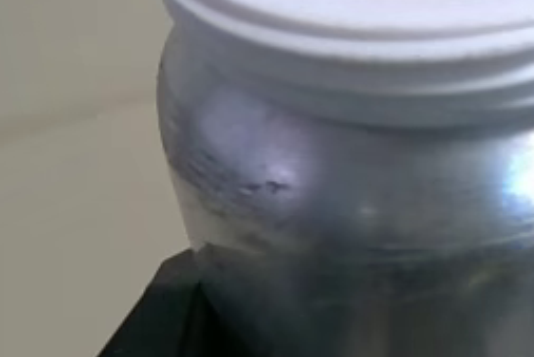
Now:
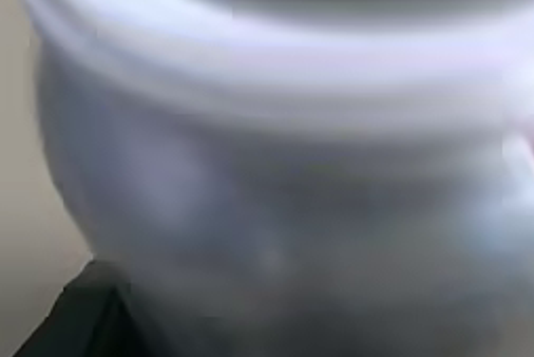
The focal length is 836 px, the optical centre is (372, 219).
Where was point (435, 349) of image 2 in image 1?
moved
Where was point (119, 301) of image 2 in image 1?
on the gripper
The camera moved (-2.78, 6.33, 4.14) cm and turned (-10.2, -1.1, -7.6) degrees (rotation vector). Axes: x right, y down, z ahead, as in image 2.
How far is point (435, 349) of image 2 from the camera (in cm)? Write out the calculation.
Same point in image 1: it moved, so can't triangulate
Depth by eye ~ 8.0 cm
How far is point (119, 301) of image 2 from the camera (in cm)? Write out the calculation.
Same point in image 1: it moves with the camera, so can't triangulate
Depth by eye ~ 9.7 cm
